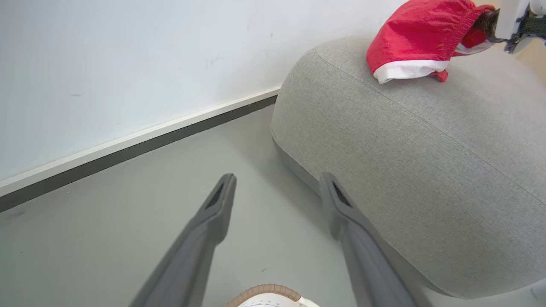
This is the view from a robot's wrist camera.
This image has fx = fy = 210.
In this photo, does pixel (182, 128) lie less than 1000 mm from the point the shot was taken from? Answer yes or no. yes
Please tell me the depth of the dark baseboard at (129, 151) as seen from the camera. It's roughly 512 mm from the lens.
What's the 3D distance the dark baseboard at (129, 151) to the seat at (405, 149)? Just about 600 mm.
How far would I have to move to get from pixel (259, 18) to pixel (182, 128) in a straight line? 359 mm
What's the camera's distance to the seat at (405, 149)? 322 mm, roughly.
What is the true 3D distance from pixel (281, 90) to pixel (394, 125)? Somewhere around 245 mm.
